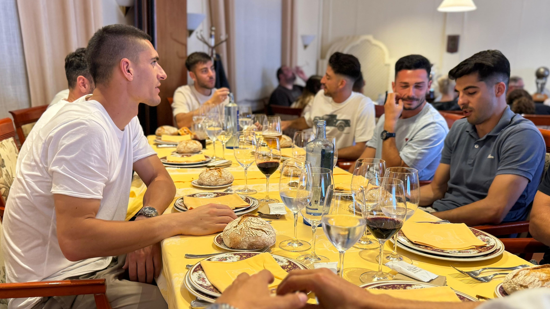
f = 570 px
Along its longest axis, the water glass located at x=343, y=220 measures 18.5 centimetres.
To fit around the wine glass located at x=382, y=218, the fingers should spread 9.5 centimetres.
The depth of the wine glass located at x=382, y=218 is 128.9 centimetres.
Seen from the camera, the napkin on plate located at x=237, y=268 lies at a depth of 127.2 centimetres.
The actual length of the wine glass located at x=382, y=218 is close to 23.5 centimetres.
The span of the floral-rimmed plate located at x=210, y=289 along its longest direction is 26.5 centimetres.
